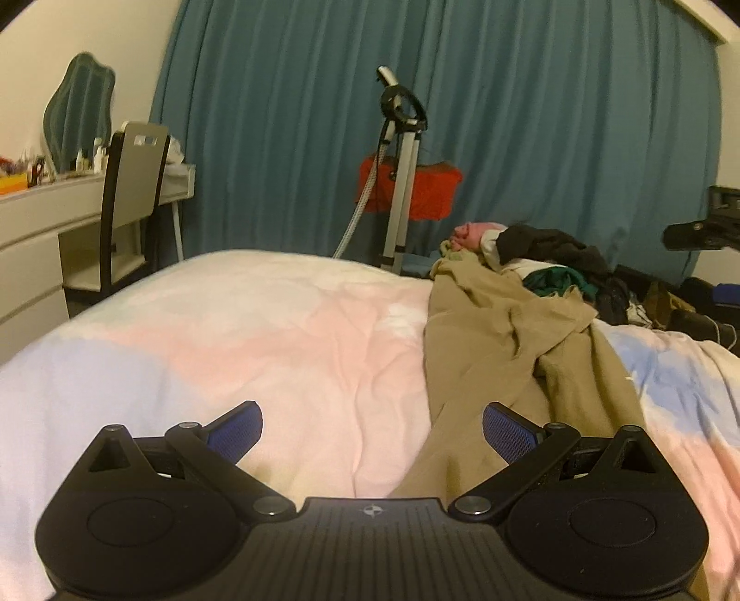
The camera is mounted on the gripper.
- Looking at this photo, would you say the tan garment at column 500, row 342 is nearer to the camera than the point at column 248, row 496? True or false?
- False
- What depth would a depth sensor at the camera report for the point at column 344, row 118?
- 130.8 cm or so.
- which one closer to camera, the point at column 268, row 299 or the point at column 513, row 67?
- The point at column 268, row 299, by the look of it.
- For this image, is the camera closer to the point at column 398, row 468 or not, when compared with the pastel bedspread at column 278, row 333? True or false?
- True
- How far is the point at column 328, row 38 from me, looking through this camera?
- Roughly 115.6 cm from the viewpoint.
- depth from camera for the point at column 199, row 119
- The depth is 132.7 cm.
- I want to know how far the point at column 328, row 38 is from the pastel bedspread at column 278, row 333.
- It comes to 153.0 cm.
